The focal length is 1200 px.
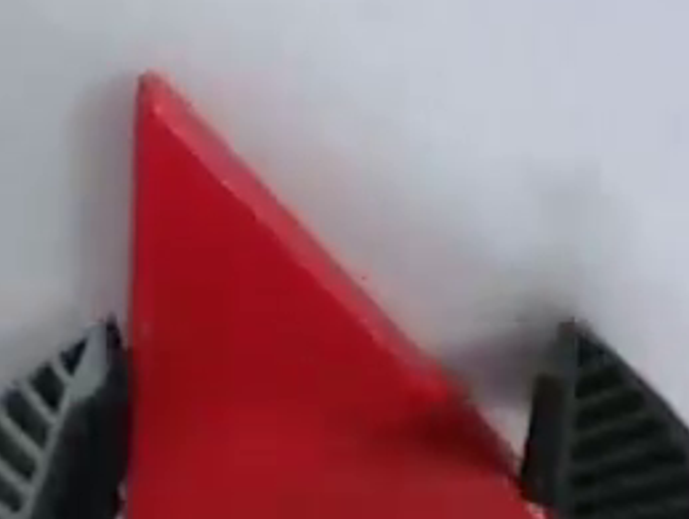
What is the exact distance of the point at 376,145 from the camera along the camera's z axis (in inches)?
4.96

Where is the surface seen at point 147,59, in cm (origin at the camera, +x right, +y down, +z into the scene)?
(-2.0, -2.0, 11.9)

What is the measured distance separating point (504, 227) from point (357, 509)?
3.4cm

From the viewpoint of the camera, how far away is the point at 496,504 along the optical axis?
0.438 ft

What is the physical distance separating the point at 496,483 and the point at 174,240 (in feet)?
0.141

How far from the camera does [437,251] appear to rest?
5.22 inches

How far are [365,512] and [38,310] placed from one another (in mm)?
41

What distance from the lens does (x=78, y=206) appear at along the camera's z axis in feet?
0.409

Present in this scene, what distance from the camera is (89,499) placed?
0.112 m

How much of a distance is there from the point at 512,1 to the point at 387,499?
0.054m

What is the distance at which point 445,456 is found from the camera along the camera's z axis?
13.1 centimetres

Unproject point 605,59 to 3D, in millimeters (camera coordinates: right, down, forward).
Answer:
(26, -20, 126)

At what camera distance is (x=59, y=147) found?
0.398 feet

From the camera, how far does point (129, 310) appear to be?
0.405 feet

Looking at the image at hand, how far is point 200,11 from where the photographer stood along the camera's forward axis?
11.7 centimetres

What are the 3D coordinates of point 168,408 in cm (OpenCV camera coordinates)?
(-1.8, 1.6, 12.7)

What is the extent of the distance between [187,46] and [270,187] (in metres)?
0.018

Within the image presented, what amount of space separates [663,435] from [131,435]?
0.172 feet
